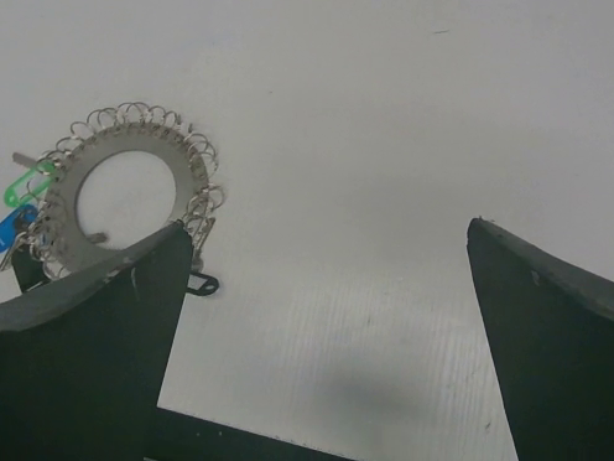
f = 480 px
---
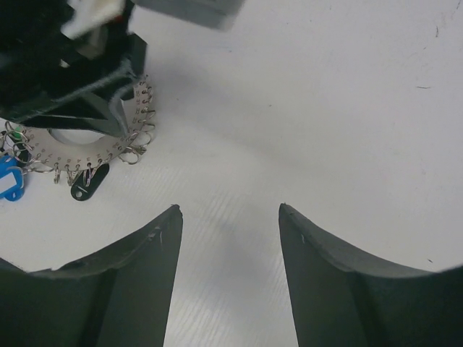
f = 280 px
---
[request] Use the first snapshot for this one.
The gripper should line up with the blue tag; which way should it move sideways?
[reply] Left.
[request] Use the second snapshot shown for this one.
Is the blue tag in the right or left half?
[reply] Left.
